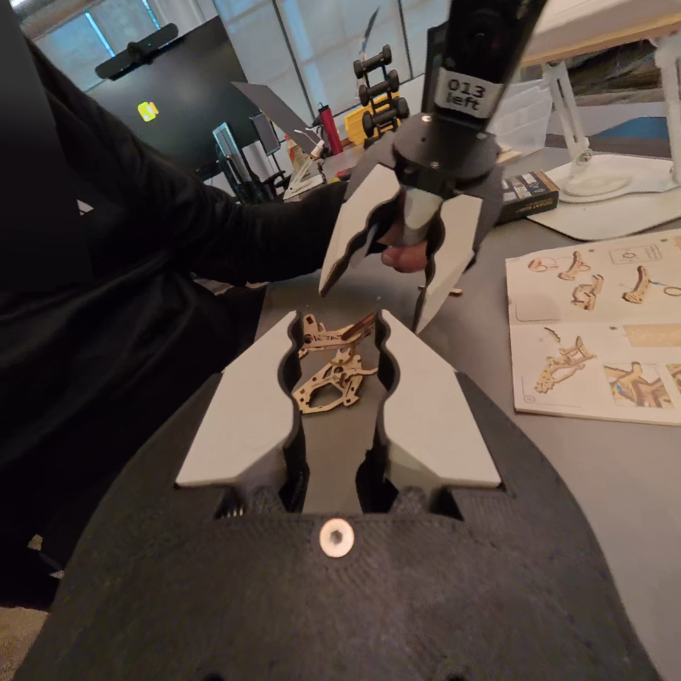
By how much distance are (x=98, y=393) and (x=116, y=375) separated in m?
0.019

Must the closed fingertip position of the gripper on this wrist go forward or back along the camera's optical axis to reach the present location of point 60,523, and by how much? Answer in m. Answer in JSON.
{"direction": "forward", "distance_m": 0.135}

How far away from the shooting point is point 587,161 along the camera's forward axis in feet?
1.283

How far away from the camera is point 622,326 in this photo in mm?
206

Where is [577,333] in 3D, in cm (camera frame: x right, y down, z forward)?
(17.9, -0.5, 21.5)

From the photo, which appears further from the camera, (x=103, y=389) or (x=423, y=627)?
(x=103, y=389)

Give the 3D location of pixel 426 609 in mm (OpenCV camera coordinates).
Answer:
(13, 39, 42)

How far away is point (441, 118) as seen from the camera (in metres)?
0.207

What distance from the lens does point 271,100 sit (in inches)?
42.01

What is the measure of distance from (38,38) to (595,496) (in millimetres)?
6061

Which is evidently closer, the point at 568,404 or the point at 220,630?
the point at 220,630

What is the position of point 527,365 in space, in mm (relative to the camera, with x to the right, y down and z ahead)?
(139, 19, 213)

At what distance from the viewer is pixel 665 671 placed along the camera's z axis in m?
0.103

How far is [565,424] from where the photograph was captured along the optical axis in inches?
6.93

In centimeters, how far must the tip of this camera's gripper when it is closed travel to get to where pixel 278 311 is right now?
29.7

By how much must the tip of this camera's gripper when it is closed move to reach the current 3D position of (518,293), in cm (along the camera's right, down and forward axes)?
(15.9, -2.7, 10.3)

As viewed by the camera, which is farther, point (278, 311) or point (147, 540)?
point (278, 311)

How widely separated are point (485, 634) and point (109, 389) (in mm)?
316

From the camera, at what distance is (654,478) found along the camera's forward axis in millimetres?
142

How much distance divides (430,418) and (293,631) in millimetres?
52

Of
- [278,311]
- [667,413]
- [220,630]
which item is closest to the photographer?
[220,630]

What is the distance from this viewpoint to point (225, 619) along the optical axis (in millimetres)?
41

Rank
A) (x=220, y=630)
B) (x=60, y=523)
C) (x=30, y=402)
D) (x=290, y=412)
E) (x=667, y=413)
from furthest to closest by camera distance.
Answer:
(x=60, y=523)
(x=30, y=402)
(x=667, y=413)
(x=290, y=412)
(x=220, y=630)

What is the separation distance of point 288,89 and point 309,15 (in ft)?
2.649

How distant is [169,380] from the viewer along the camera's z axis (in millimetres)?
306

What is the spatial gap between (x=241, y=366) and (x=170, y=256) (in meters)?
0.328

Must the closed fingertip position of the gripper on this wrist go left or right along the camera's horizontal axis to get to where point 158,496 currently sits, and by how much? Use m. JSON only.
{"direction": "left", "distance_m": 0.038}
